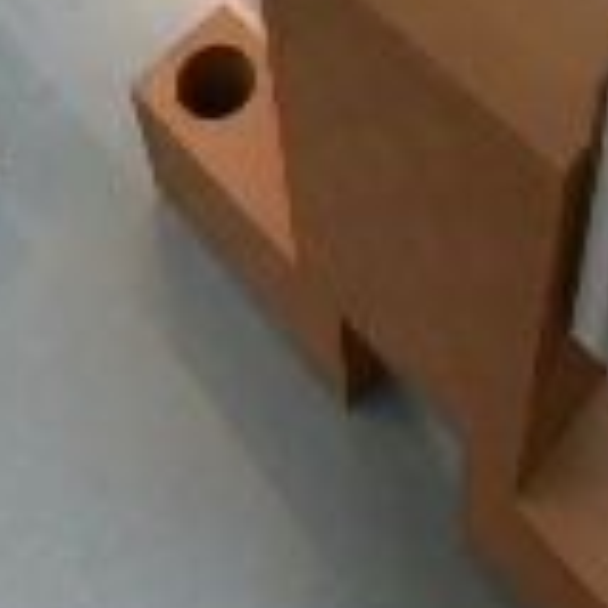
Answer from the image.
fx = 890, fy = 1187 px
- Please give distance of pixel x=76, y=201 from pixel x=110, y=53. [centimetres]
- 4.1 centimetres.
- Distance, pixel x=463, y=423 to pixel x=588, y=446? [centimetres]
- 2.6 centimetres.
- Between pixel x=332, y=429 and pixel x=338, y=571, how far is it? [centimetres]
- 2.6 centimetres.
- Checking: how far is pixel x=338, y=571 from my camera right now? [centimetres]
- 19.5 centimetres.
